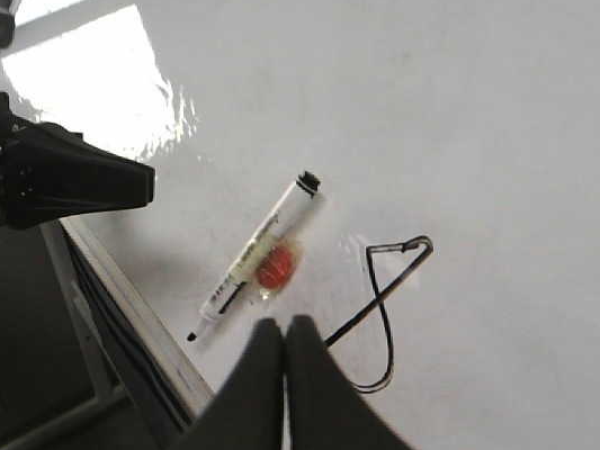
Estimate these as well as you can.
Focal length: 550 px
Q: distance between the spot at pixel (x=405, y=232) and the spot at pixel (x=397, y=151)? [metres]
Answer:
0.049 metres
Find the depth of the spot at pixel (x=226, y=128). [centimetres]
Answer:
42.6 centimetres
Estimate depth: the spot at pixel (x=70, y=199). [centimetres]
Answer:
30.7 centimetres
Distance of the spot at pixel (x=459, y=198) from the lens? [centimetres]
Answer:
29.0 centimetres
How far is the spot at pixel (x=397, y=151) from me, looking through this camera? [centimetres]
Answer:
32.0 centimetres
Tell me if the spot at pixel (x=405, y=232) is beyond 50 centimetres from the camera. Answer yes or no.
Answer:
no
